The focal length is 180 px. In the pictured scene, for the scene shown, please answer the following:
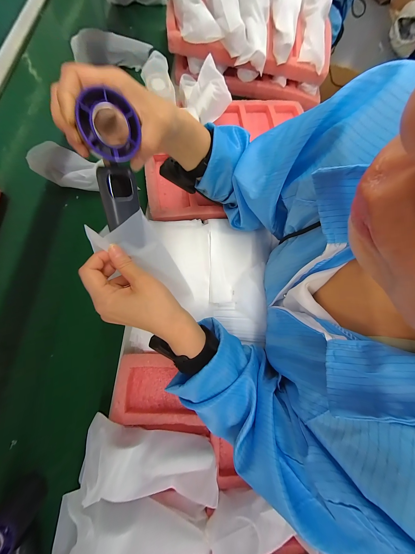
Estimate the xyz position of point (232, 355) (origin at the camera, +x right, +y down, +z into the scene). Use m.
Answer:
(0.032, 0.102, 0.237)

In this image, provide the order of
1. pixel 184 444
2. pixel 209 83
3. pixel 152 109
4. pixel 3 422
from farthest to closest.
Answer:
pixel 209 83 > pixel 3 422 > pixel 184 444 > pixel 152 109

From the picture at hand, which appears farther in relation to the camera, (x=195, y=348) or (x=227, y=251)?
(x=227, y=251)

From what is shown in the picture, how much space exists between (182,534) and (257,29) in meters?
0.93

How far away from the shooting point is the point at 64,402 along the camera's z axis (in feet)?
1.03

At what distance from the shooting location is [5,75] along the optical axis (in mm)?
457

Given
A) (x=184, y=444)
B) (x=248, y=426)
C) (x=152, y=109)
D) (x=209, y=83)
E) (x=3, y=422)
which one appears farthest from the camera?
(x=209, y=83)

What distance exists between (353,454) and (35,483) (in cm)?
41.4

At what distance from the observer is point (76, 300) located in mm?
354

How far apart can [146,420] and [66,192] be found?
47.8 cm

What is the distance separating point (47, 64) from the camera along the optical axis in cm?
48.3

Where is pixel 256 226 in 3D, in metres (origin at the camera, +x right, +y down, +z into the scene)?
(0.101, -0.103, 0.376)

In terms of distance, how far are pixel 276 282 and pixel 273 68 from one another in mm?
577

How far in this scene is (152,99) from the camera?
203 mm

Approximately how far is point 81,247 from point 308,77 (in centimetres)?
72.5

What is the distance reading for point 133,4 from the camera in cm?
59.1

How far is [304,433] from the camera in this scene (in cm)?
17.6

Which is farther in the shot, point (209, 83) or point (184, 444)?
point (209, 83)

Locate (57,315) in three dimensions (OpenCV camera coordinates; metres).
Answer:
(-0.273, 0.071, 0.337)

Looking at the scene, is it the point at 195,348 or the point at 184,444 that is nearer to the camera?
the point at 195,348

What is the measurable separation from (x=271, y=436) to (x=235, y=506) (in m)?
0.14

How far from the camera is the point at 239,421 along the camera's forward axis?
0.23m

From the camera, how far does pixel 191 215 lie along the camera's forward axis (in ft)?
1.33
